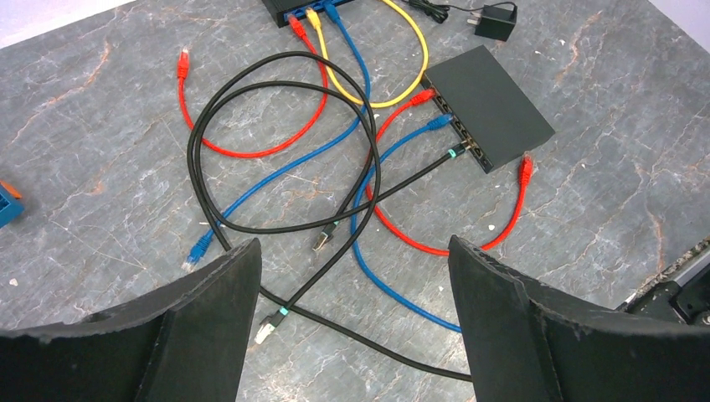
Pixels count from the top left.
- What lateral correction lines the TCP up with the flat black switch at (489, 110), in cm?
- right by 16.7 cm
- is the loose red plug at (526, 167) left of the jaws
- no
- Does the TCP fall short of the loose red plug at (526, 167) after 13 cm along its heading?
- yes
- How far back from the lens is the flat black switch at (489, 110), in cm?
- 46.1 cm
